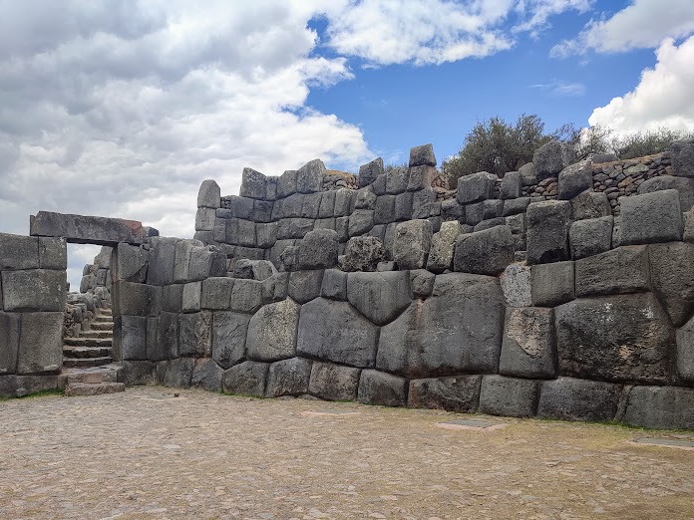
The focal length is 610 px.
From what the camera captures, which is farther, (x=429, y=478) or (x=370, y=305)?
(x=370, y=305)

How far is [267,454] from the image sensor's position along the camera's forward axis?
5601mm

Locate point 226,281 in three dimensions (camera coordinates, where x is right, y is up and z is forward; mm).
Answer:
(-2250, -401, 11324)

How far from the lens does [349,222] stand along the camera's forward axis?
59.2 ft

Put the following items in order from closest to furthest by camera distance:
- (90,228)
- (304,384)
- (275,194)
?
(304,384) → (90,228) → (275,194)

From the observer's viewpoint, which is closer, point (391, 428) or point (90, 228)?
point (391, 428)

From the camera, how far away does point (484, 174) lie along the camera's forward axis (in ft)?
52.2

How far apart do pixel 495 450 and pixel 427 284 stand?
313 centimetres

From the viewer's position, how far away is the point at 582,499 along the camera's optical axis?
157 inches

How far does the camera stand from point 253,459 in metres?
5.40

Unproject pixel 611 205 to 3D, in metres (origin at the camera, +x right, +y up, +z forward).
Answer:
(6.14, 1.26, 14.24)

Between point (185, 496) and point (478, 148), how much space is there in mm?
18098

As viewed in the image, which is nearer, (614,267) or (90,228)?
(614,267)

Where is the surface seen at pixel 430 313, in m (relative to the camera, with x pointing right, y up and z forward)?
(1.12, -0.72, 8.19)

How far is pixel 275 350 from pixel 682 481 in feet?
21.9

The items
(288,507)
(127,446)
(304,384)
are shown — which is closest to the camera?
(288,507)

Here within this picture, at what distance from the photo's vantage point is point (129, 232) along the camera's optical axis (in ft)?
42.3

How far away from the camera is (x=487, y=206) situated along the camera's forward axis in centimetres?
1560

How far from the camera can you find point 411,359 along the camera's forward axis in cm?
820

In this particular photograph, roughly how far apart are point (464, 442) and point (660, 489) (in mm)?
2034

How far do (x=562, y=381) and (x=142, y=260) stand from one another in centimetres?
923

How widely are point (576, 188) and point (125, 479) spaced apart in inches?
492

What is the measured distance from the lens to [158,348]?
12.6 m
